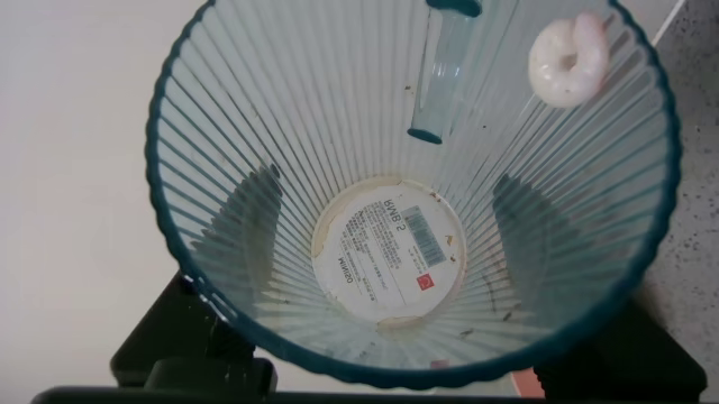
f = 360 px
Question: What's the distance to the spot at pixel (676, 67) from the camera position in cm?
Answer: Approx. 25.7 cm.

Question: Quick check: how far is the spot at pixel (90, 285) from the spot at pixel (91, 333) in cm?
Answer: Approx. 5.4 cm.

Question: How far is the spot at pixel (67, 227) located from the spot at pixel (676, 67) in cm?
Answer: Approx. 54.5 cm.

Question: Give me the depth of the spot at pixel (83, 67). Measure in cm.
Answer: Approx. 34.0 cm.

